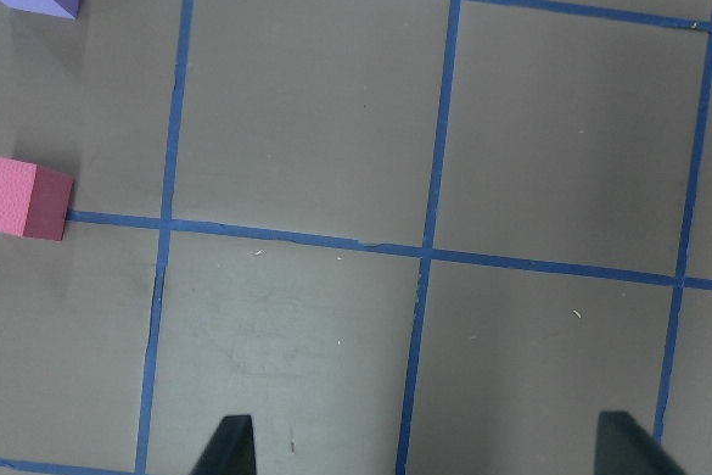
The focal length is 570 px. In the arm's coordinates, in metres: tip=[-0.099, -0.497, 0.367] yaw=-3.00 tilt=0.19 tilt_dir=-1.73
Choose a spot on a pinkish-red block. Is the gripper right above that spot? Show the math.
Pinkish-red block: pixel (26, 194)
Going straight down, the gripper lands at: (383, 320)
Error right in the image ≈ -0.287 m
Error up in the image ≈ 0.111 m
Image right, in the arm's axes = (cos(yaw), sin(yaw)) = (cos(-3.00), sin(-3.00)) = (-0.990, -0.141)
Image up, in the arm's axes = (-sin(yaw), cos(yaw)) = (0.141, -0.990)
Move = error right × image right + error up × image up = -0.287 × (-0.990, -0.141) + 0.111 × (0.141, -0.990) = (0.300, -0.069) m
Goal = tip + move = (-0.099, -0.497) + (0.300, -0.069) = (0.201, -0.566) m
Distance to move = √(0.300² + (-0.069)²) = 0.308 m
Lined up (within 0.02 m)? 0.308 ≥ 0.02, so no
